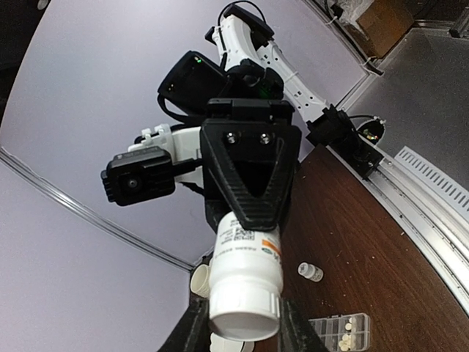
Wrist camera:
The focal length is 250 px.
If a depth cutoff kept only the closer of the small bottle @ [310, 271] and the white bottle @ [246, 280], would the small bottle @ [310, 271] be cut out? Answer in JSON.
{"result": "yes"}

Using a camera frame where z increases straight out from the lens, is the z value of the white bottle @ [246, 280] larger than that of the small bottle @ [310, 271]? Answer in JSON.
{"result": "no"}

